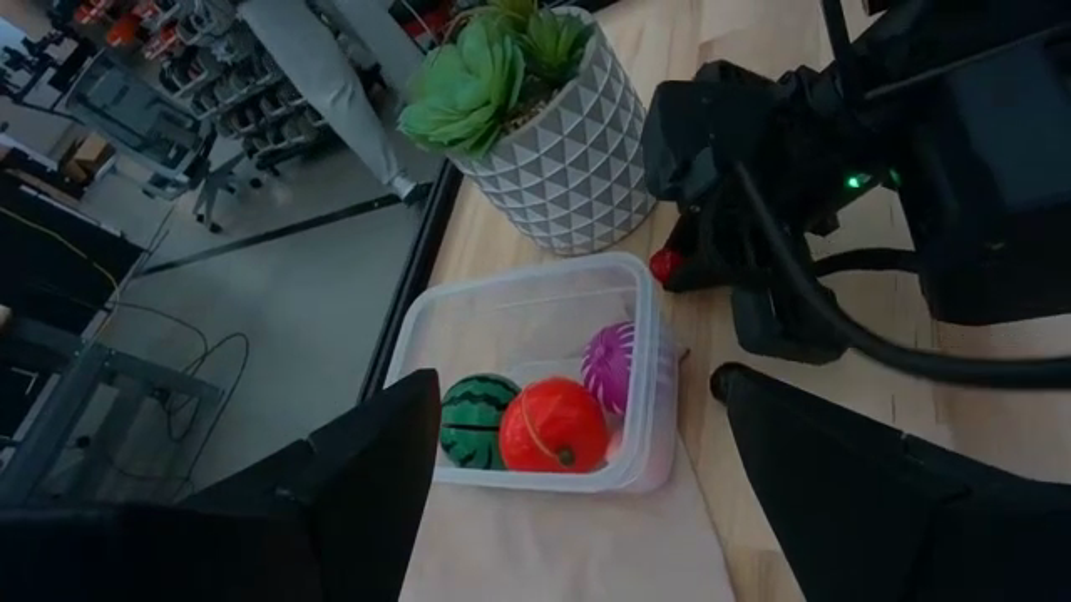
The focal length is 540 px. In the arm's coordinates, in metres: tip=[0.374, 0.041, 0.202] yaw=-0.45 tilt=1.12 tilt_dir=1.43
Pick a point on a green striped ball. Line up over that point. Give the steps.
Green striped ball: pixel (481, 423)
Going straight down, the gripper lands at: (801, 591)
Error right in the picture ≈ -0.142 m
Error up in the picture ≈ 0.095 m
Picture right, in the arm's axes = (cos(yaw), sin(yaw)) = (cos(-0.45), sin(-0.45)) = (0.900, -0.435)
Picture up, in the arm's axes = (-sin(yaw), cos(yaw)) = (0.435, 0.900)
Move = error right · picture right + error up · picture up = -0.142 · (0.900, -0.435) + 0.095 · (0.435, 0.900) = (-0.086, 0.147) m
Goal = tip + move = (0.374, 0.041) + (-0.086, 0.147) = (0.288, 0.188) m
Distance to move = √((-0.086)² + 0.147²) = 0.170 m
Lined up to begin with (within 0.02 m)? 0.170 ≥ 0.02, so no
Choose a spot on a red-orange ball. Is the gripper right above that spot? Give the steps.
Red-orange ball: pixel (553, 425)
Going straight down, the gripper lands at: (801, 591)
Error right in the picture ≈ -0.089 m
Error up in the picture ≈ 0.077 m
Picture right, in the arm's axes = (cos(yaw), sin(yaw)) = (cos(-0.45), sin(-0.45)) = (0.900, -0.435)
Picture up, in the arm's axes = (-sin(yaw), cos(yaw)) = (0.435, 0.900)
Move = error right · picture right + error up · picture up = -0.089 · (0.900, -0.435) + 0.077 · (0.435, 0.900) = (-0.047, 0.108) m
Goal = tip + move = (0.374, 0.041) + (-0.047, 0.108) = (0.327, 0.149) m
Distance to move = √((-0.047)² + 0.108²) = 0.118 m
Lined up (within 0.02 m)? 0.118 ≥ 0.02, so no
